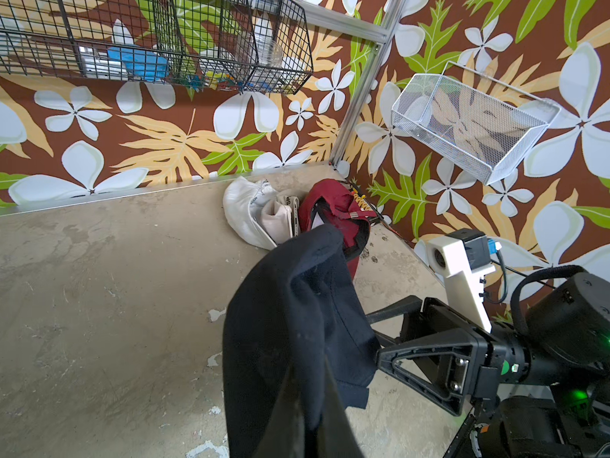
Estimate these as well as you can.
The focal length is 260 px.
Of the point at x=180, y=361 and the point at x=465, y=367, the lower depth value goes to the point at x=465, y=367.
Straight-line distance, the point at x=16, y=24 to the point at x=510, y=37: 838 mm.
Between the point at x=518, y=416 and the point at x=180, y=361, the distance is 504 mm.
